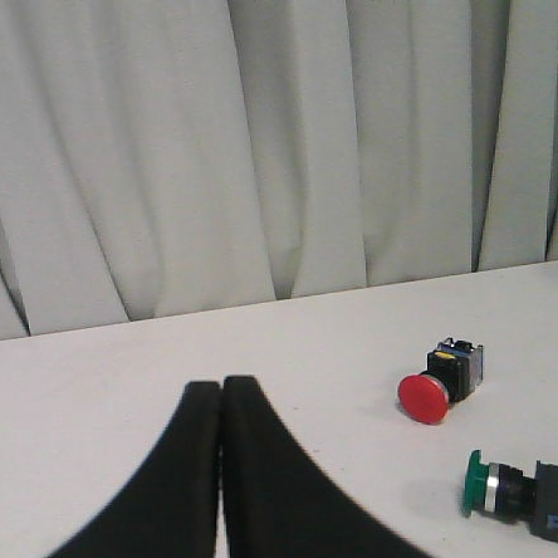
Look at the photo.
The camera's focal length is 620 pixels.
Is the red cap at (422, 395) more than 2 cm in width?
yes
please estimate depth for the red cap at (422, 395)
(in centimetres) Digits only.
43.5
